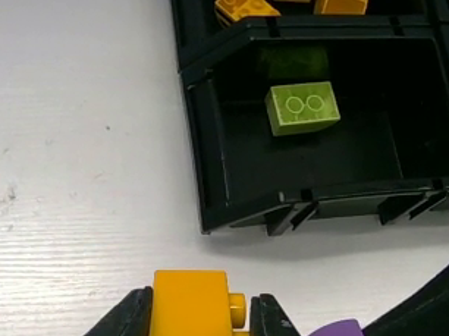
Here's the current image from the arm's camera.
Operator: Which way should the gripper drift, left or right, to steer clear of the yellow-green brick at <301, 107>?
Robot: Left
Operator: If this photo were rotated 90 degrees counterclockwise, would the yellow-green brick at <301, 107> end up nearer the bottom or top?
Robot: Top
